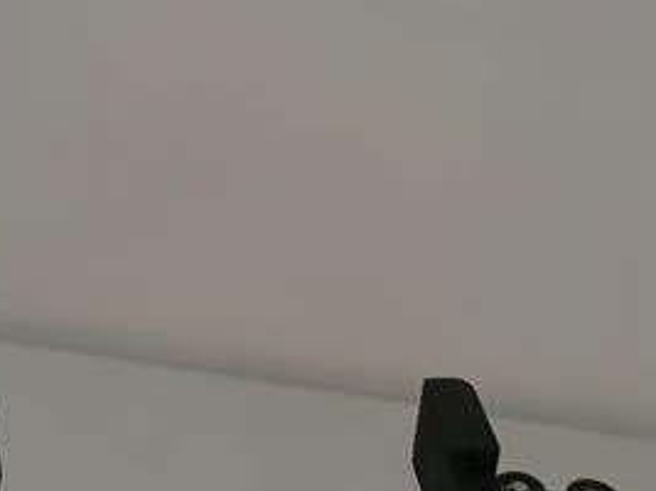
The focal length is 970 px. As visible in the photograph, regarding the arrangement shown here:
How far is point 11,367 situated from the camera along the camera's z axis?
45.3cm

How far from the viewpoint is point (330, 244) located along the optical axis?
0.453 meters

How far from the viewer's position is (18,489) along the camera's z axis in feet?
1.252

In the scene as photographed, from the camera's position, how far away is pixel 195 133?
17.17 inches

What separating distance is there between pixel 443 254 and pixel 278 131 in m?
0.093

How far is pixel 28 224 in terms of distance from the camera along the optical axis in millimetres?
465

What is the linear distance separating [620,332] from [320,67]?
0.182 m

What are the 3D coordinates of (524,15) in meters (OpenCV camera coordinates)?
(0.075, -0.089, 0.403)

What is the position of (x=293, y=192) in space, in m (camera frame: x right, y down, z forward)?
(-0.017, -0.023, 0.444)

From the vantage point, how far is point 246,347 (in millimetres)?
480

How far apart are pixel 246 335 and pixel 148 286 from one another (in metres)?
0.054

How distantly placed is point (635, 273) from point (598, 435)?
0.075 meters

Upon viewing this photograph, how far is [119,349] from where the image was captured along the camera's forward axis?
0.488 meters

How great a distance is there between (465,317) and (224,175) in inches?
5.12

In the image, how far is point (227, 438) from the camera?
0.430 meters

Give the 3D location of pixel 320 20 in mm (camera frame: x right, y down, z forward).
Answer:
(-4, -92, 410)

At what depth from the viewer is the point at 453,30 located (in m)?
0.408

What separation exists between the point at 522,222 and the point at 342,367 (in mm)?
111
